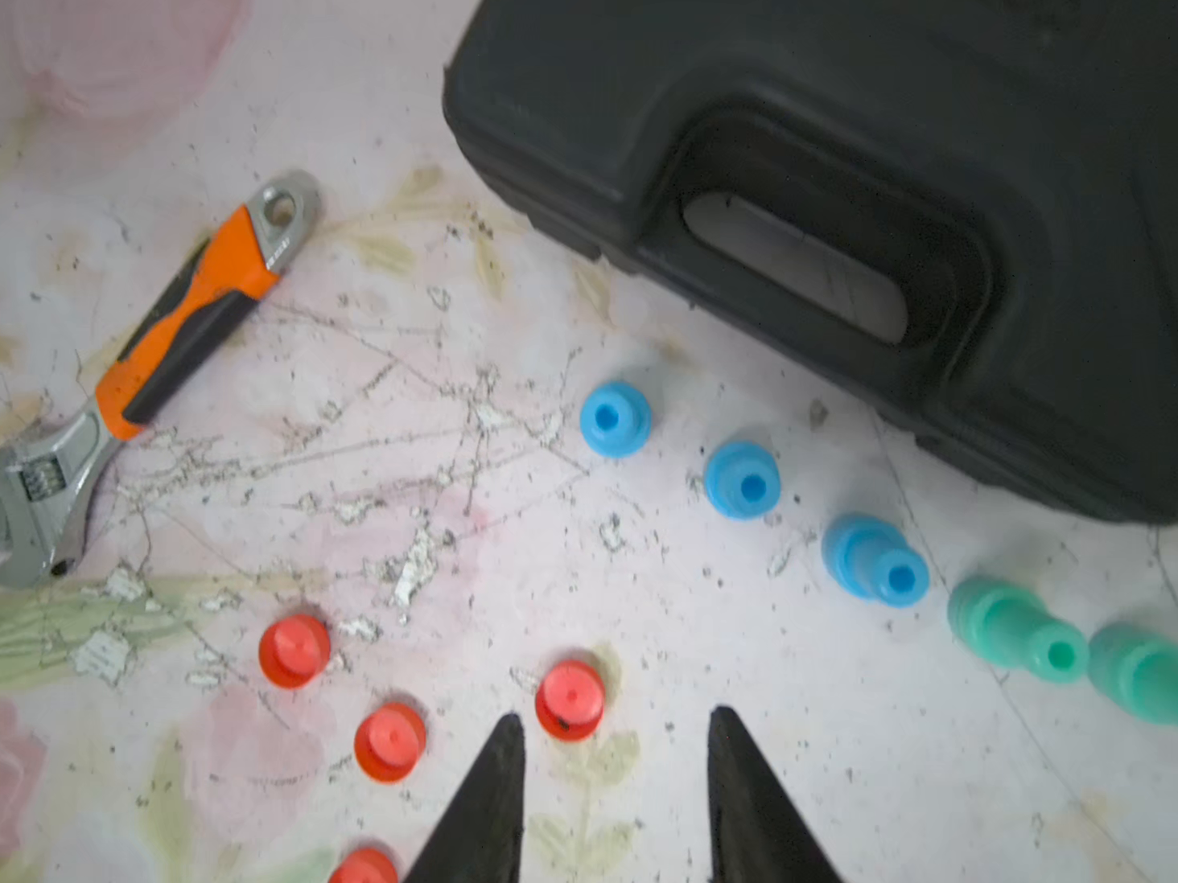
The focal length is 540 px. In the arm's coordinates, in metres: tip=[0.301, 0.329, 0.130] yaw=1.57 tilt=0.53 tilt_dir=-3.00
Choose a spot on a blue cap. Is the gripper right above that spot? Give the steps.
Blue cap: at (743, 487)
Going straight down, the gripper lands at: (638, 596)
Gap right in the image ≈ 0.035 m
Gap up in the image ≈ 0.040 m
Image right, in the arm's axes = (cos(yaw), sin(yaw)) = (cos(1.57), sin(1.57)) = (0.001, 1.000)
Image up, in the arm's axes = (-sin(yaw), cos(yaw)) = (-1.000, 0.001)
Move = gap right · image right + gap up · image up = 0.035 · (0.001, 1.000) + 0.040 · (-1.000, 0.001) = (-0.040, 0.035) m
Target = tip + move = (0.301, 0.329) + (-0.040, 0.035) = (0.261, 0.364) m
Distance to move = √((-0.040)² + 0.035²) = 0.053 m
Lined up (within 0.02 m)? 0.053 ≥ 0.02, so no
